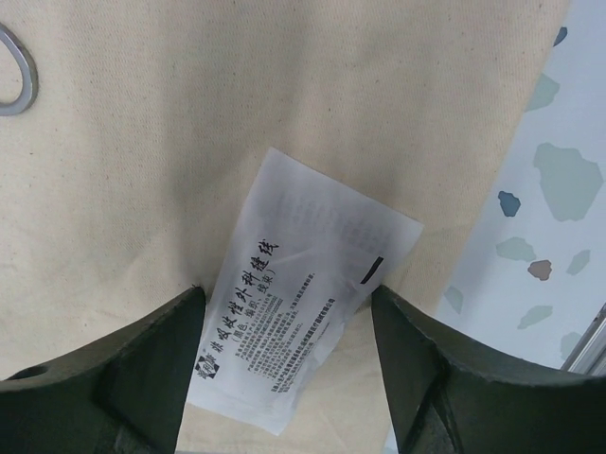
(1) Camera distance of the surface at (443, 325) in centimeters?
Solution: Maybe 10.0 cm.
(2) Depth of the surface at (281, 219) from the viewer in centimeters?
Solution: 13.2 cm from the camera.
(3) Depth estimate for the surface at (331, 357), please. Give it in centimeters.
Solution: Maybe 16.2 cm.
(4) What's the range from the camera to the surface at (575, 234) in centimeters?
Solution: Roughly 13.8 cm.
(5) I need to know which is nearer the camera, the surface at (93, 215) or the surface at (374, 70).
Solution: The surface at (374, 70), I think.
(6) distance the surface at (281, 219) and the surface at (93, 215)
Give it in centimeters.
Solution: Looks like 6.8 cm.
